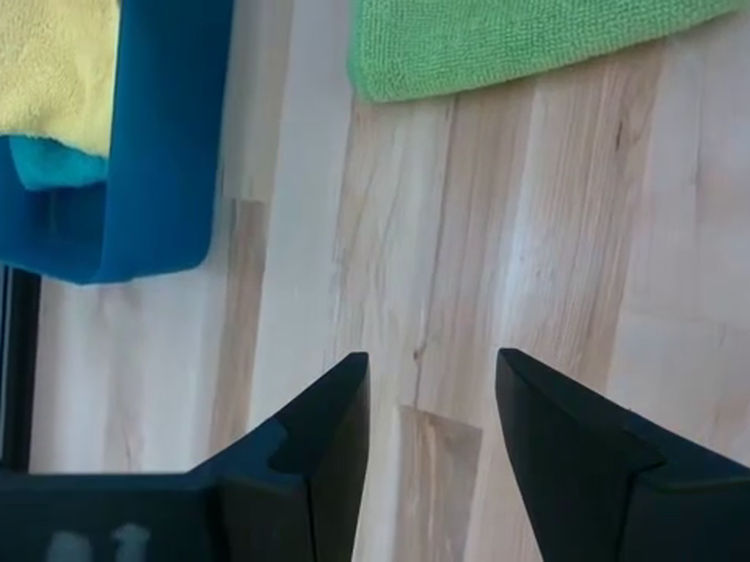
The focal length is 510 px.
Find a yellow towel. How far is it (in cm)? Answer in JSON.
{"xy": [18, 52], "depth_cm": 28.9}
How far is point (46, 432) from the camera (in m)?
0.387
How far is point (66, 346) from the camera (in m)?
0.371
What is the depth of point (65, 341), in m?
0.372
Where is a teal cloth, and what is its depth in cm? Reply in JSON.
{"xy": [55, 167], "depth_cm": 32.7}
